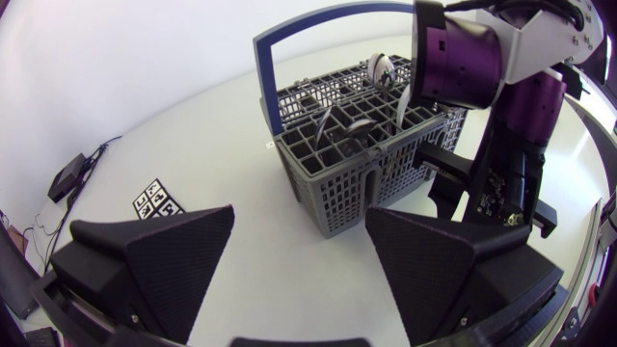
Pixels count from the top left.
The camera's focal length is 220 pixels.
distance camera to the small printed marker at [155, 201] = 25 centimeters.
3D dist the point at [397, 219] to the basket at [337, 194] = 11 centimeters.
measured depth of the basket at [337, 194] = 18 centimeters.
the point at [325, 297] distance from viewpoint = 19 centimeters.
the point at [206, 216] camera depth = 8 centimeters.
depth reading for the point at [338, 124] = 19 centimeters.
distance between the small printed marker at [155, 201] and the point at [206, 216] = 24 centimeters.
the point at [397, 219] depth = 8 centimeters.
